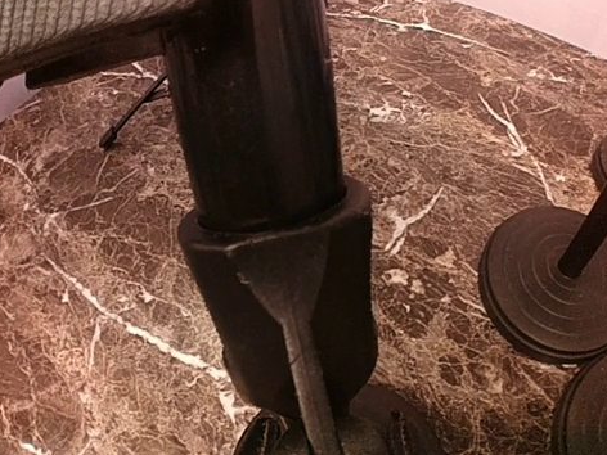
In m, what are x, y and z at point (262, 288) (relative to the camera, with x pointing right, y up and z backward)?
(-0.006, -0.009, -0.068)

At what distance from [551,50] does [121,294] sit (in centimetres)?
48.0

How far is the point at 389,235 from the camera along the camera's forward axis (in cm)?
29.5

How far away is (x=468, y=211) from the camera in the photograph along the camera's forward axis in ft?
0.977

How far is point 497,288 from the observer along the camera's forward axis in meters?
0.246

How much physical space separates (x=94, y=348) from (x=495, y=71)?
1.394 feet

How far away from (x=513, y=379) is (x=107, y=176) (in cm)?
35.2

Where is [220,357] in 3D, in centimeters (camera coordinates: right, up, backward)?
(-5.1, -7.9, -25.8)

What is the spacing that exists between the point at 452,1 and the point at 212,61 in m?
0.531

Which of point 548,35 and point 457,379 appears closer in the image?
point 457,379

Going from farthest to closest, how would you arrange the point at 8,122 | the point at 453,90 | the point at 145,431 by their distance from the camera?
the point at 8,122
the point at 453,90
the point at 145,431

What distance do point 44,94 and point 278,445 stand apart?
549 mm

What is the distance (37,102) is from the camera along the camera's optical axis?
18.21 inches

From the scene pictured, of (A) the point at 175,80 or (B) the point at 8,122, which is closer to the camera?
(A) the point at 175,80

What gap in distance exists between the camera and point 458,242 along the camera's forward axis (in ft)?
0.934

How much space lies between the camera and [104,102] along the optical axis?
434mm

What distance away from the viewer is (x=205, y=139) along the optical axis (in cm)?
6.6

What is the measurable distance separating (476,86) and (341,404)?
0.372 m

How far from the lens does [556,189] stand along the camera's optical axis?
29.9cm

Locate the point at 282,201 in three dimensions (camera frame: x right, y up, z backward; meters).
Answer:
(-0.003, 0.004, -0.067)

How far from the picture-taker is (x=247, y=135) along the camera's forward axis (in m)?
0.064

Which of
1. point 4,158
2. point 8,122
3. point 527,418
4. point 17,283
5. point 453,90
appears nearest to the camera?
point 527,418

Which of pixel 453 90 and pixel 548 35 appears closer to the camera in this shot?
pixel 453 90
